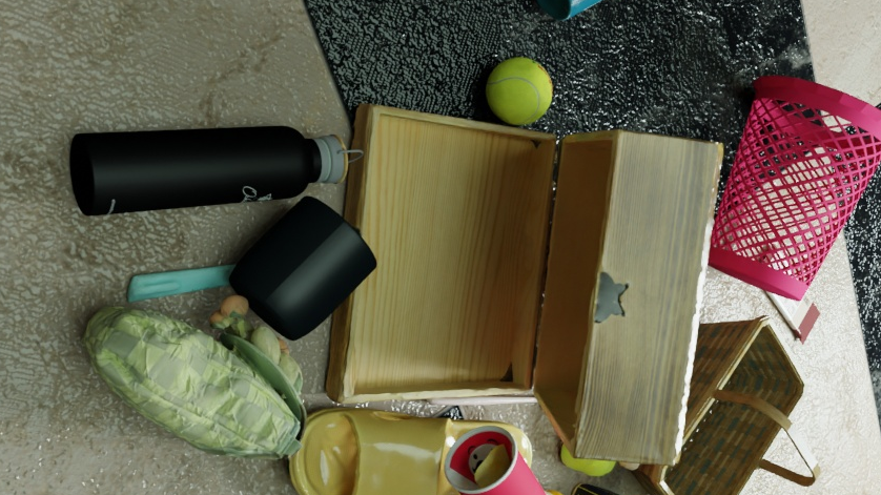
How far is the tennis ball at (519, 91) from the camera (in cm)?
94.3
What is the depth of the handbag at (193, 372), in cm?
76.5
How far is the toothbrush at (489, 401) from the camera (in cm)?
101.3
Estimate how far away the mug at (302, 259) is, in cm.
81.7
